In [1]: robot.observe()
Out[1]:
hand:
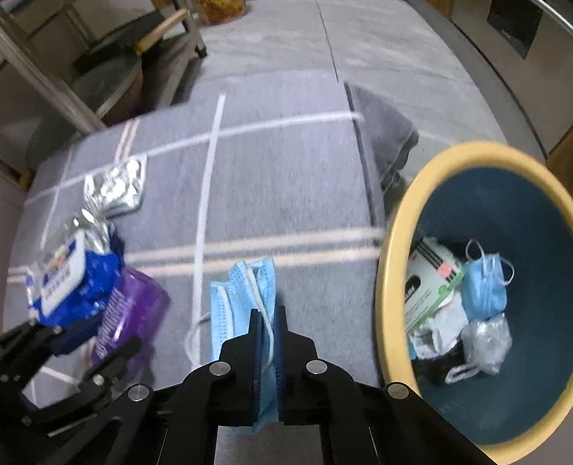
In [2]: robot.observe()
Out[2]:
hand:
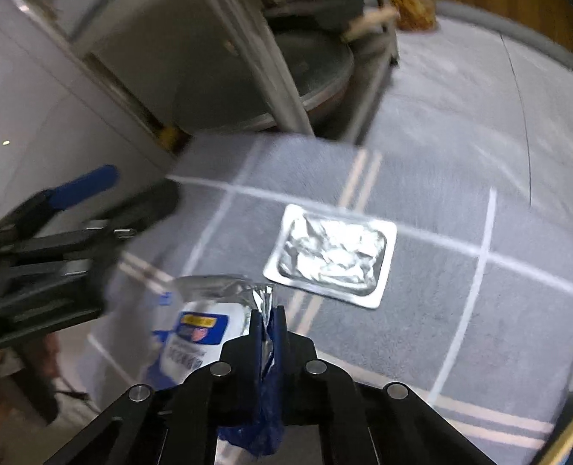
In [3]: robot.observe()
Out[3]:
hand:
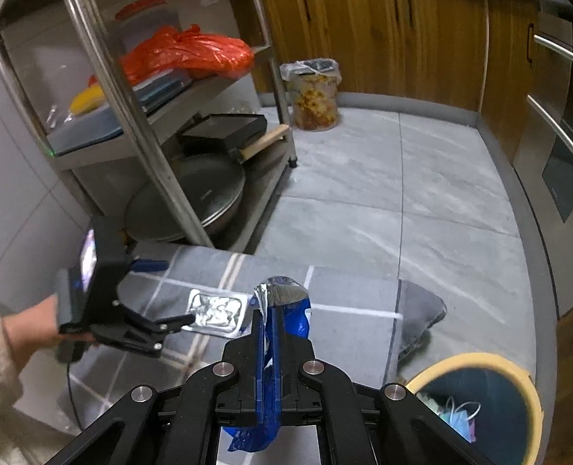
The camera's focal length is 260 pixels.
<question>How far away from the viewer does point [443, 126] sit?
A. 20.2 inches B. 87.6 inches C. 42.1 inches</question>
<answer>C. 42.1 inches</answer>
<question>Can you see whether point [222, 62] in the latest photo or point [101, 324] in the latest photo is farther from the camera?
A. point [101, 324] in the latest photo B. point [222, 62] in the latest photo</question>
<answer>B. point [222, 62] in the latest photo</answer>
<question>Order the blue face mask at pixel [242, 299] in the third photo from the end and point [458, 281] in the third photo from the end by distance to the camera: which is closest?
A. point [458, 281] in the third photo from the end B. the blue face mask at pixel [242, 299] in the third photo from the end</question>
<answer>B. the blue face mask at pixel [242, 299] in the third photo from the end</answer>
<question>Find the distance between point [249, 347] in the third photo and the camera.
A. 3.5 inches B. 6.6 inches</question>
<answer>A. 3.5 inches</answer>
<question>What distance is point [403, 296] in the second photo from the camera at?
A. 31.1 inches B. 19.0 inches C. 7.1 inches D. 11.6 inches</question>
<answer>C. 7.1 inches</answer>
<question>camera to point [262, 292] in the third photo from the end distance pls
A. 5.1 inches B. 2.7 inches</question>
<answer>A. 5.1 inches</answer>
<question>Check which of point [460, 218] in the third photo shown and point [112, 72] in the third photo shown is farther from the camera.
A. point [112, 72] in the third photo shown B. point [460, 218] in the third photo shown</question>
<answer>B. point [460, 218] in the third photo shown</answer>
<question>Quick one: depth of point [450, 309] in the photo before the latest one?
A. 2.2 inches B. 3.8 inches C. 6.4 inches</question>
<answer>C. 6.4 inches</answer>
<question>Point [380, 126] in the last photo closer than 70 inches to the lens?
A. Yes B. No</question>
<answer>A. Yes</answer>
